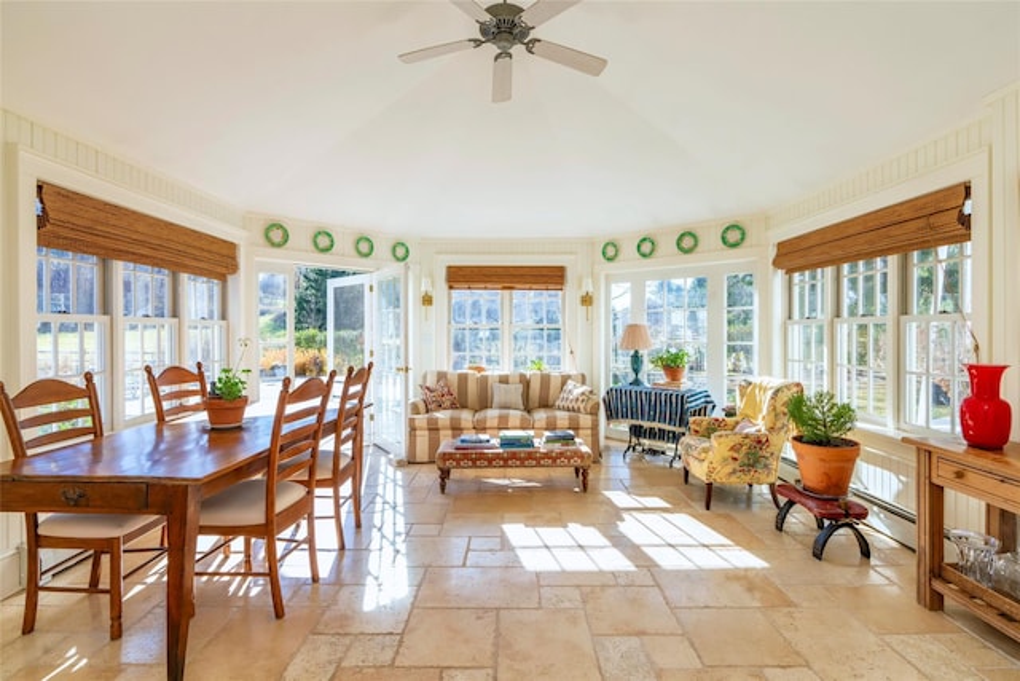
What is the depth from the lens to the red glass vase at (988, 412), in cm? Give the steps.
Edge pixels: (986, 363), (986, 450)
True size across the view ≈ 37.9 cm
Size in the image = 450 - 363 = 87 px
Focal length ≈ 490 px
Distance from the camera = focal length × true size / size in the image = 490 × 37.9 / 87 = 213.5 cm
